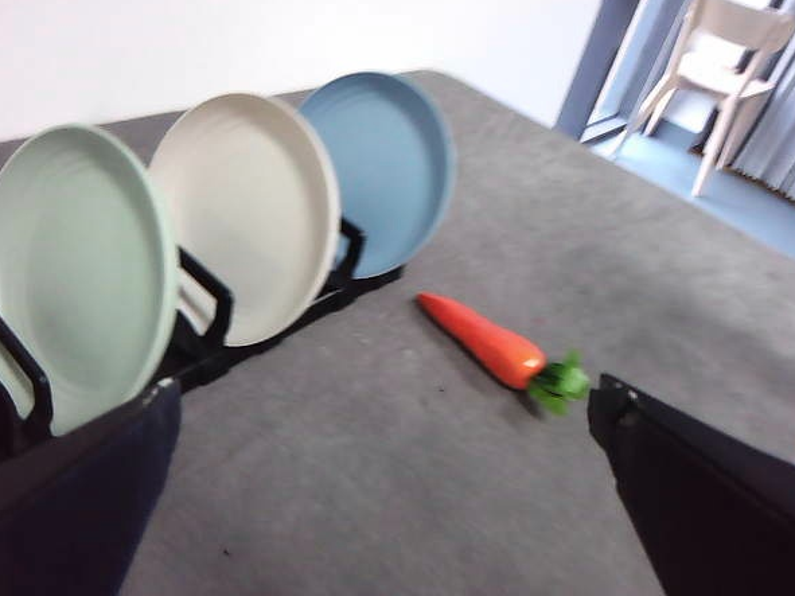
Prompt: In this image, how far are the gripper's fingertips from the green plate at (70, 275)? Measure in m.
Response: 0.369

Prompt: The carrot at (488, 342): still ahead of the fingertips after they advance 0.72 metres in the direction they face?
Response: no

Prompt: lateral delta fingertips to the carrot at (488, 342)
Measure in m. Use signs: + is right.
Response: 0.090

